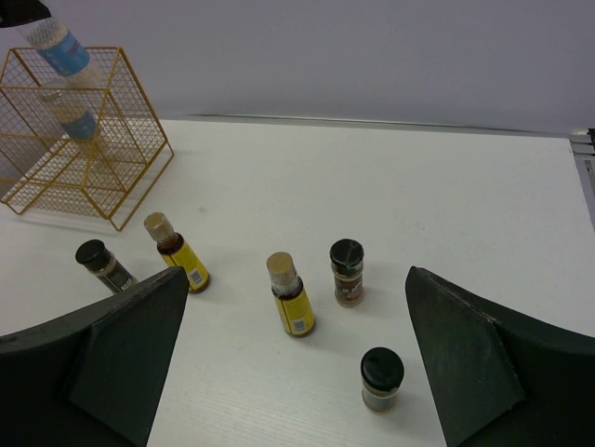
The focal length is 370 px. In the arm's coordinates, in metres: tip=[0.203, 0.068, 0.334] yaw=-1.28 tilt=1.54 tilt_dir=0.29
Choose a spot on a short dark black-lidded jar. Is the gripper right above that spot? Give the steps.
Short dark black-lidded jar: at (383, 370)
Where the gripper would land: (342, 430)
Gap right in the picture: about 0.046 m
Gap up in the picture: about 0.033 m
Picture right, in the arm's axes = (cos(yaw), sin(yaw)) = (cos(-1.28), sin(-1.28)) = (0.287, -0.958)
Picture up, in the arm's axes = (-sin(yaw), cos(yaw)) = (0.958, 0.287)
Move = gap right * picture right + gap up * picture up = 0.046 * (0.287, -0.958) + 0.033 * (0.958, 0.287) = (0.045, -0.035) m
Goal = tip + move = (0.203, 0.068) + (0.045, -0.035) = (0.248, 0.033) m
Distance to move = sqrt(0.045^2 + (-0.035)^2) = 0.057 m
Lined up (within 0.02 m)? 0.057 >= 0.02, so no
